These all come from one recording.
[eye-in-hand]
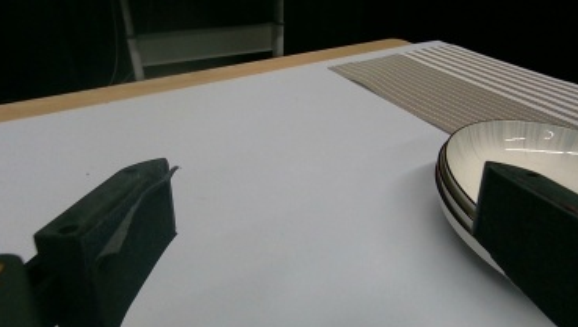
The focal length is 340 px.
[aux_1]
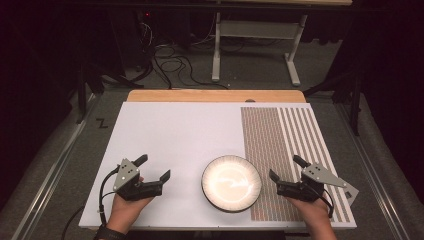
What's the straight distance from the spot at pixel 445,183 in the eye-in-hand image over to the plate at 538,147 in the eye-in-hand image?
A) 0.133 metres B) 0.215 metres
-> A
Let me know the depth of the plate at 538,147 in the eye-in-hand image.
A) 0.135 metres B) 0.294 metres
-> B
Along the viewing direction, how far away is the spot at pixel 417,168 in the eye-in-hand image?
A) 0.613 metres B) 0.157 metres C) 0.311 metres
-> C
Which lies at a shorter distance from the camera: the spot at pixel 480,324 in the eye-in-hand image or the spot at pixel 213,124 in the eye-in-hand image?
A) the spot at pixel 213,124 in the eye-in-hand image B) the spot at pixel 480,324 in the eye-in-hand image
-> B
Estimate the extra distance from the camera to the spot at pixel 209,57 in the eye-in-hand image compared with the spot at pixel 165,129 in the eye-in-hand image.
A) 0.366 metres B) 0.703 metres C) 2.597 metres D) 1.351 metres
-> D
